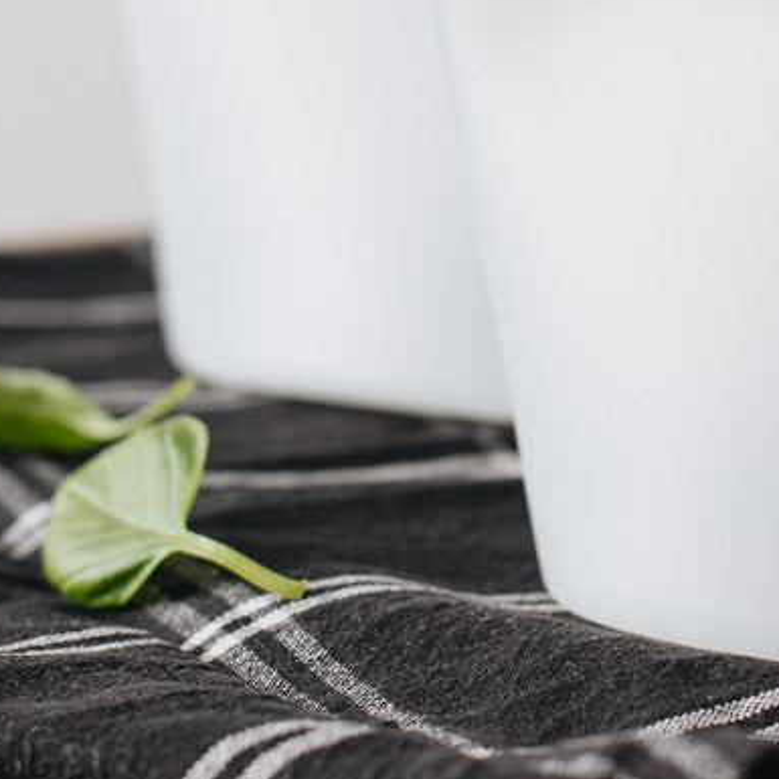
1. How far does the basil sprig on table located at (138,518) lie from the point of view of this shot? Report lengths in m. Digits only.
0.619
